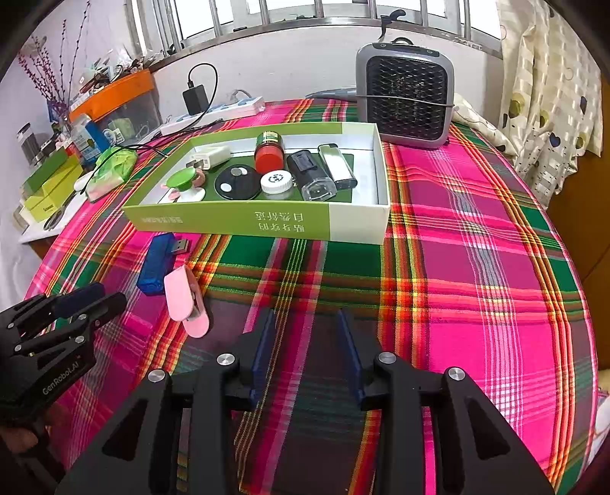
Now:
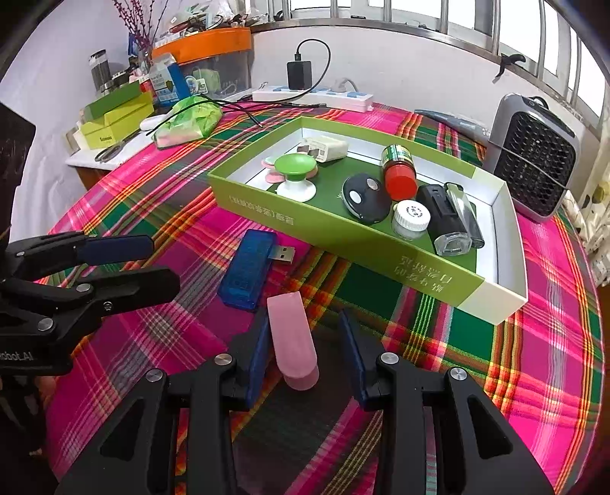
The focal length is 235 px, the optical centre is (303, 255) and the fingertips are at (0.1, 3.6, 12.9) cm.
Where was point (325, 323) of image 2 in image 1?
[215, 285]
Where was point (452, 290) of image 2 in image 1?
[310, 224]
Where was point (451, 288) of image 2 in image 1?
[308, 223]
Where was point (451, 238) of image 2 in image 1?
[311, 186]
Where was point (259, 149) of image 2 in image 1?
[159, 175]
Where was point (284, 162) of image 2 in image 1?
[173, 178]
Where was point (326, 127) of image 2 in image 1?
[212, 139]
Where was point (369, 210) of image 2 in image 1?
[240, 192]
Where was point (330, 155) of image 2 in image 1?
[213, 161]
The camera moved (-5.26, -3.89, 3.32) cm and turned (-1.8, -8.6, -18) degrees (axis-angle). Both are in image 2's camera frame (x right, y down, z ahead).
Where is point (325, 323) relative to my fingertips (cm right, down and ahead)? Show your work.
Same point in image 1: (215, 285)
Lens distortion: too large to triangulate
Depth by eye ~ 12.6 cm
Right of the camera ~ 1.2 cm
Down from the camera ~ 3.8 cm
From the fingertips = (right, down, depth) - fingertips = (1.2, 3.8, 12.6) - (0.1, 3.6, 12.9) = (1.1, 0.2, -0.3) cm
Would the fingertips close on that exact spot? yes
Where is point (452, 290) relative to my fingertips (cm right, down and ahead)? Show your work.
Same point in image 1: (310, 224)
Lens distortion: too large to triangulate
Depth by eye ~ 11.7 cm
Right of the camera ~ 8.7 cm
Down from the camera ~ 2.0 cm
From the fingertips = (right, down, depth) - fingertips = (8.7, 2.0, 11.7) - (0.1, 3.6, 12.9) = (8.6, -1.6, -1.2) cm
Would the fingertips close on that exact spot? no
